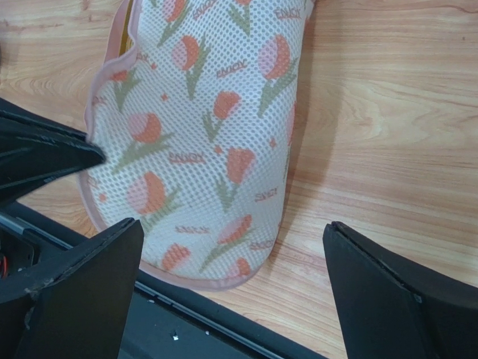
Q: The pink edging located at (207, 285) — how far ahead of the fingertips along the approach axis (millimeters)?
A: 28 millimeters.
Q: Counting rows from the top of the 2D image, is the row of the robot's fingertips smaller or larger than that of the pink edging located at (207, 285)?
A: Smaller.
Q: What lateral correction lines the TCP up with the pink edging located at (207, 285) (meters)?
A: 0.017 meters left.
